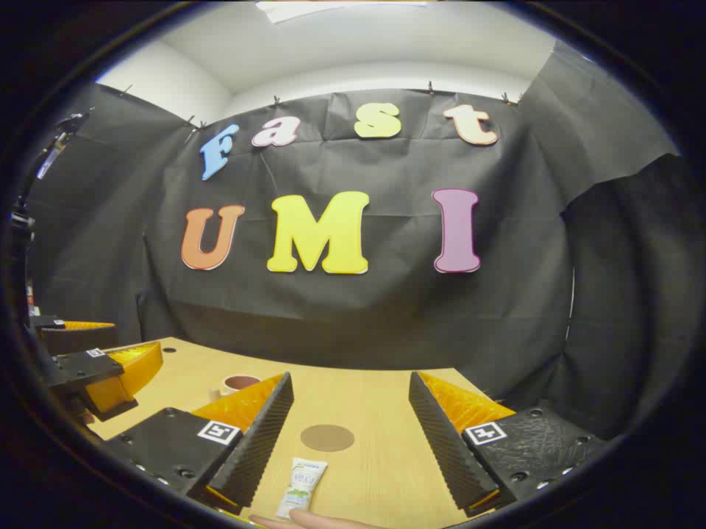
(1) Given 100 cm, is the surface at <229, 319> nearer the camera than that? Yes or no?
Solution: Yes.
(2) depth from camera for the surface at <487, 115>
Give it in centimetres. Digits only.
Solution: 74.6
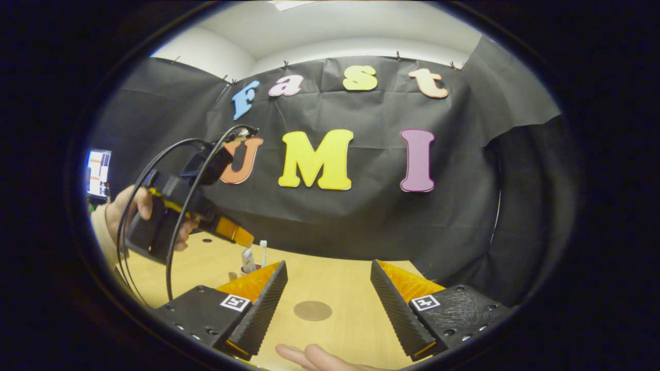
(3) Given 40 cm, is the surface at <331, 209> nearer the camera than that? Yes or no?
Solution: No.
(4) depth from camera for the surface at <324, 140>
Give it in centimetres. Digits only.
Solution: 77.1
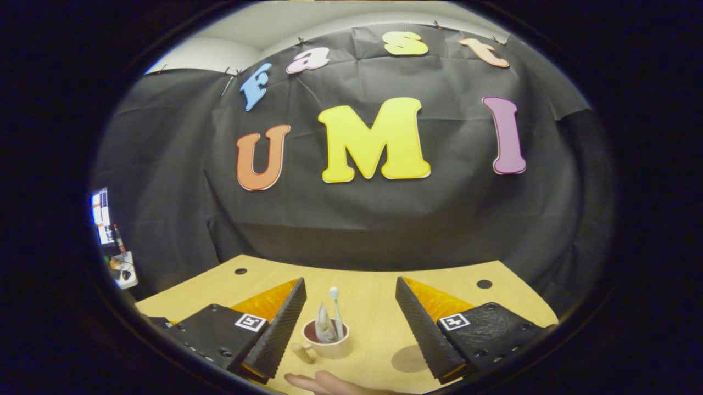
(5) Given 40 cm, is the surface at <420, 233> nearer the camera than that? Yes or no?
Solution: No.
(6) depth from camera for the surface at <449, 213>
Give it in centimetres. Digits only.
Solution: 50.1
